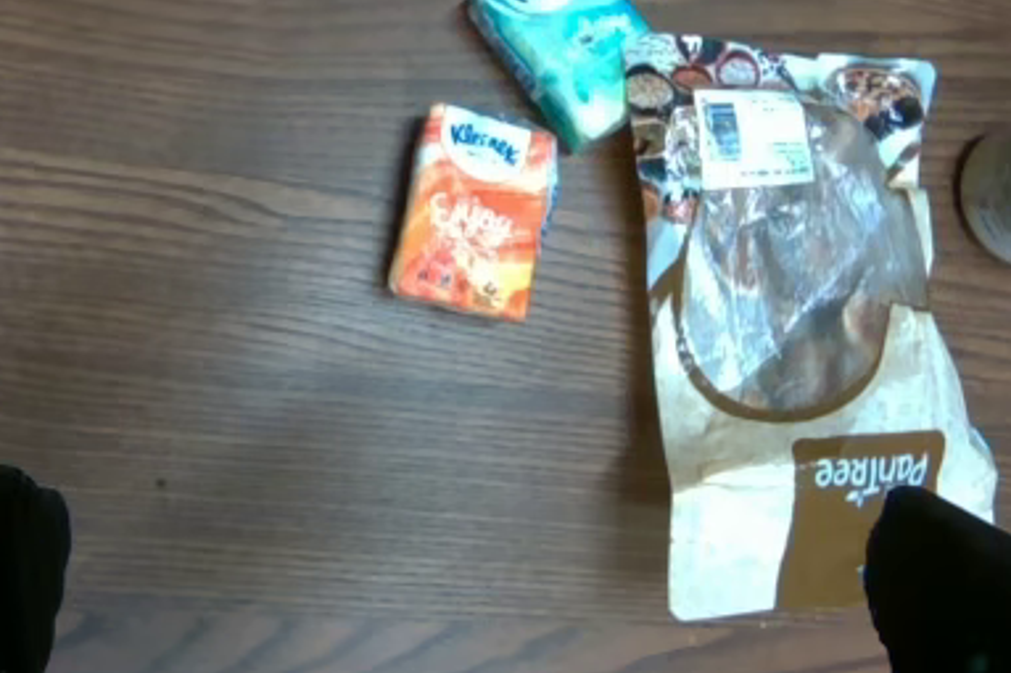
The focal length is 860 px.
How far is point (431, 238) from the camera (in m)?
0.314
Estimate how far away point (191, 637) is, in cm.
30.6
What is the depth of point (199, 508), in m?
0.312
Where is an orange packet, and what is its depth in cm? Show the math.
Position in the image: (484, 180)
Edges: (454, 306), (498, 119)
Apparent size = sqrt((498 - 454)^2 + (306 - 119)^2) = 192 px
True size: about 7.2 cm
Distance from the camera = focal length * true size / apparent size = 860 * 7.2 / 192 = 32.2 cm
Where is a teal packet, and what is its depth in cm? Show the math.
Position in the image: (558, 22)
Edges: (519, 80), (627, 0)
Apparent size = sqrt((627 - 519)^2 + (80 - 0)^2) = 134 px
True size: about 5.5 cm
Distance from the camera = focal length * true size / apparent size = 860 * 5.5 / 134 = 35.3 cm
